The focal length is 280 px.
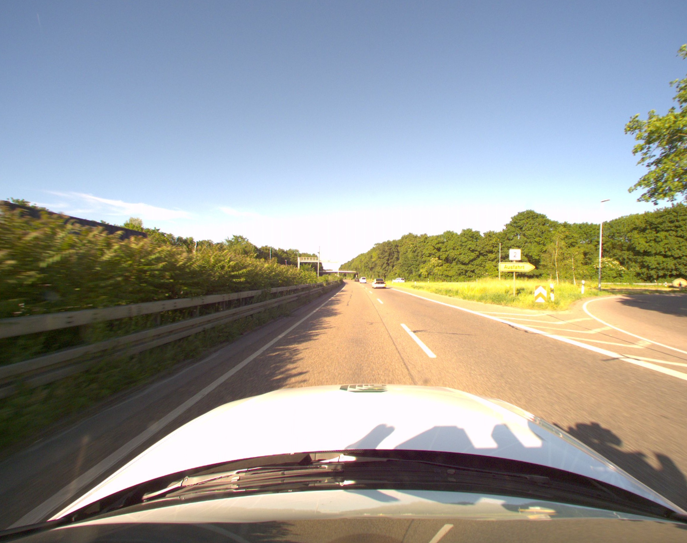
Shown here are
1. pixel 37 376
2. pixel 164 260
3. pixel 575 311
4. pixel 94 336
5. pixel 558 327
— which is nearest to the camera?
pixel 37 376

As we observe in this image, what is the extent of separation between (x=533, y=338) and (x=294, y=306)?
407 inches

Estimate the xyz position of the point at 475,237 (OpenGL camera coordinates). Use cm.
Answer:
(3361, 850, -7058)

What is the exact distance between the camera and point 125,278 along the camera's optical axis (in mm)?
4522

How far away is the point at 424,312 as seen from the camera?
1232 centimetres

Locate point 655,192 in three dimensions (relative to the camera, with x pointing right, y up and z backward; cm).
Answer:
(1687, 418, -1447)

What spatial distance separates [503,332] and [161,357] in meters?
7.95

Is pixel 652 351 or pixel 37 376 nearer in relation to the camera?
pixel 37 376

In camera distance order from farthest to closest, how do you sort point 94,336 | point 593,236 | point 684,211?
point 593,236 → point 684,211 → point 94,336

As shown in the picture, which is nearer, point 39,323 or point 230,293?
point 39,323

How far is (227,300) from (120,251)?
324 cm

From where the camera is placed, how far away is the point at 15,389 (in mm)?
2965

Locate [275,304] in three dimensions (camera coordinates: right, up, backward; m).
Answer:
(-2.70, -1.32, -11.66)

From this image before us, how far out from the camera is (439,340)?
689 centimetres

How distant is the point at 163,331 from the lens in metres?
5.11

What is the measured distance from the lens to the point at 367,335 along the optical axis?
7657 millimetres

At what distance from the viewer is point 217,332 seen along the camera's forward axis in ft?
22.2

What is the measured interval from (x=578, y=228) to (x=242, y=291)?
8193 centimetres

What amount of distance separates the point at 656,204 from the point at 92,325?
22.6m

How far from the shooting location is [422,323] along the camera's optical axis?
9464 millimetres

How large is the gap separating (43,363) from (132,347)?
4.14 ft

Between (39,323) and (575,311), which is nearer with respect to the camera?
(39,323)

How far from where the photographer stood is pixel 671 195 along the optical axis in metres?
15.5
